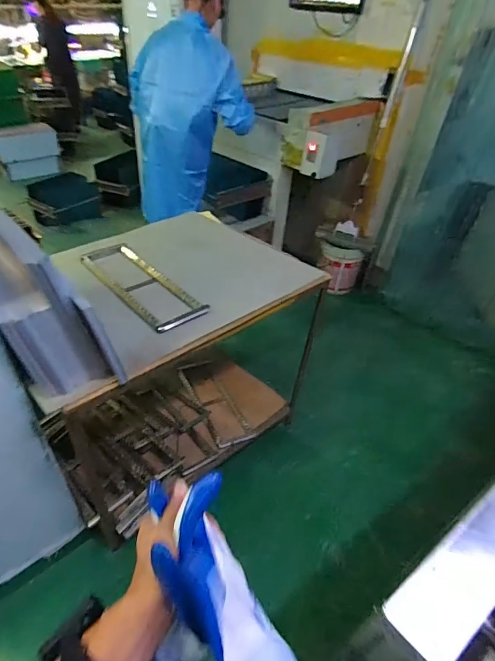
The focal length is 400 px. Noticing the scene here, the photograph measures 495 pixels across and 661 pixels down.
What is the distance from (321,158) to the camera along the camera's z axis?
90.21 inches

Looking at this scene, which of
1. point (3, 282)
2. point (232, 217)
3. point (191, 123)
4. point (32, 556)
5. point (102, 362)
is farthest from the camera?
point (232, 217)

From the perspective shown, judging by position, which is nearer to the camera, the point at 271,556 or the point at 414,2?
the point at 271,556

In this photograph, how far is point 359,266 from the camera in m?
2.877

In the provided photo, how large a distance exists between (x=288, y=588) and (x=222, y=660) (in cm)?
132.7

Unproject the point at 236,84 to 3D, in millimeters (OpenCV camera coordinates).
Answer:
(-78, -1116, 2058)

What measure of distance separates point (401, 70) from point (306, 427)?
1972 mm

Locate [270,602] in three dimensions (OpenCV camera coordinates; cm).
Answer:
(8.2, 100.8, 135.4)

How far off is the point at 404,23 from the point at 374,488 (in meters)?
2.343

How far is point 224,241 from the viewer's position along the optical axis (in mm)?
1579

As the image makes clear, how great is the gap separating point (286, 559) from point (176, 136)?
1.983 meters

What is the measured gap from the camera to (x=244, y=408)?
181.6 centimetres

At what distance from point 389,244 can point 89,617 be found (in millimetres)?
2790

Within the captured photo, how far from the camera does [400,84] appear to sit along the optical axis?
249.3 cm

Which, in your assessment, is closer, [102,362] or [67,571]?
[102,362]

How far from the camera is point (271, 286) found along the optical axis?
160.0cm

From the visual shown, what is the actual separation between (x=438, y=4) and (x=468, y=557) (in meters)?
2.680

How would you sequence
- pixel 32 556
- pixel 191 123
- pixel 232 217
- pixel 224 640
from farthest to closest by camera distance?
pixel 232 217, pixel 191 123, pixel 32 556, pixel 224 640

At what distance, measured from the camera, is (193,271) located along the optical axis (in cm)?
156.3

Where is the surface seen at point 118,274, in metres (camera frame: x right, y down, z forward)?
(-0.447, -0.179, 1.357)

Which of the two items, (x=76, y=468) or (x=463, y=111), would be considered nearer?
(x=76, y=468)

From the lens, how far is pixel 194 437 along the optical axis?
167.0 centimetres

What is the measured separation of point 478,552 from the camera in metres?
0.423
